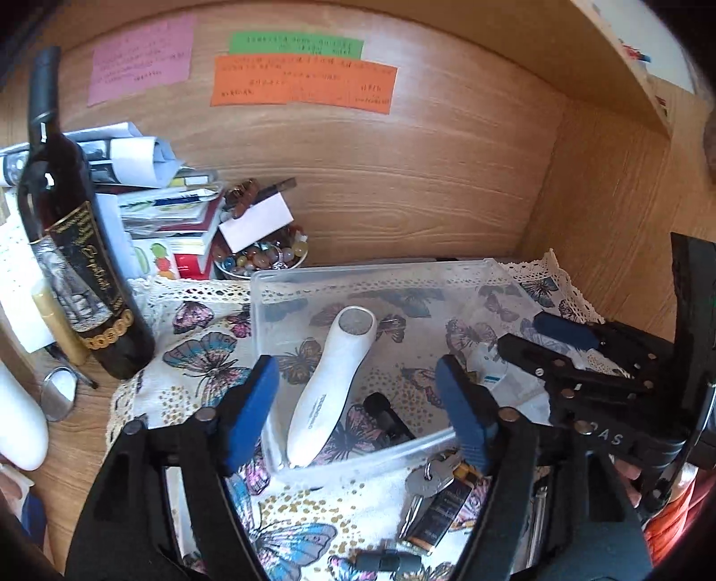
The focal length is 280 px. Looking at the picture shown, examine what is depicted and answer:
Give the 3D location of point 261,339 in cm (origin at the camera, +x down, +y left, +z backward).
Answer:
(3.2, 6.1, -16.4)

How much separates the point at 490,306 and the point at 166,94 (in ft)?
1.569

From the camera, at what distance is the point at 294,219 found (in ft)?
1.115

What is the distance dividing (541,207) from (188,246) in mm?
530

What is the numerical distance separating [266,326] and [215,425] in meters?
0.197

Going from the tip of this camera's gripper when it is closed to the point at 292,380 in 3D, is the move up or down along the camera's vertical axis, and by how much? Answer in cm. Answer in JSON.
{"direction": "down", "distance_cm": 4.2}

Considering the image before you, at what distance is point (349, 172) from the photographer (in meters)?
0.320

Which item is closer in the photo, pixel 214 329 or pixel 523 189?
pixel 214 329

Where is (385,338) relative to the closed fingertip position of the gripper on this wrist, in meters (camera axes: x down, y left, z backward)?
(0.015, -0.028, -0.141)

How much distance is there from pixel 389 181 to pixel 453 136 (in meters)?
0.112

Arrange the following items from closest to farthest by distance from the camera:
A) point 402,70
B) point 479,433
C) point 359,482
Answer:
point 479,433
point 359,482
point 402,70

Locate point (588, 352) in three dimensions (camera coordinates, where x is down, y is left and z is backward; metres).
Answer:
(0.094, -0.337, -0.290)

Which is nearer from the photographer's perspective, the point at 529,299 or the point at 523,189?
the point at 529,299

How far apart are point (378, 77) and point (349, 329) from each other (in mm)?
279

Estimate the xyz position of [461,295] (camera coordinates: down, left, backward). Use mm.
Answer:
(8, -136, -346)

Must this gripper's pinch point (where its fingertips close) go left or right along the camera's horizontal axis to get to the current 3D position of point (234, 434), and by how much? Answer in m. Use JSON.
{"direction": "left", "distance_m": 0.036}

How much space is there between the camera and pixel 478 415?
0.241 feet

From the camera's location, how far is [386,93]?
0.262 metres

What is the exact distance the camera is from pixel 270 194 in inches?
9.93

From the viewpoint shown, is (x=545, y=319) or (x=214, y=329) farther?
(x=214, y=329)

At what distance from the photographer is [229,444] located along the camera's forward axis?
0.064 metres

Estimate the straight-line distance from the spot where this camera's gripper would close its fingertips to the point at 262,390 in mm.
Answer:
52

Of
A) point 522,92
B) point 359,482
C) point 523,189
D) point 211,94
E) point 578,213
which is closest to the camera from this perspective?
point 359,482

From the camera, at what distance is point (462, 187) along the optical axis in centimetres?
37.2

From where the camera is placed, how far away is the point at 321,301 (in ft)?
0.976

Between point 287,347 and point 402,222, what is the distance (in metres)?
0.243

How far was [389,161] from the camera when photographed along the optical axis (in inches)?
12.70
